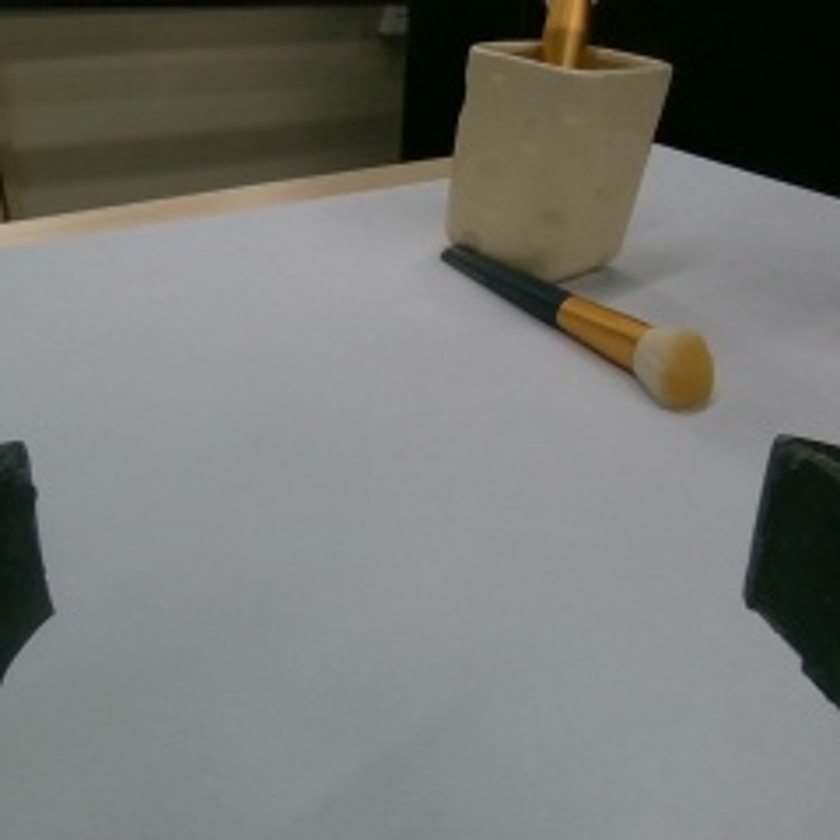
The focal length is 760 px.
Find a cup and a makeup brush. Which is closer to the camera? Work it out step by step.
Cup: pixel (558, 124), depth ≈ 35.4 cm
Makeup brush: pixel (659, 355), depth ≈ 31.1 cm
Comparison: 31.1 < 35.4
Closer to the camera: makeup brush
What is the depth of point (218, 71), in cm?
153.3
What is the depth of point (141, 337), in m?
0.338
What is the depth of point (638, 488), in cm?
26.9
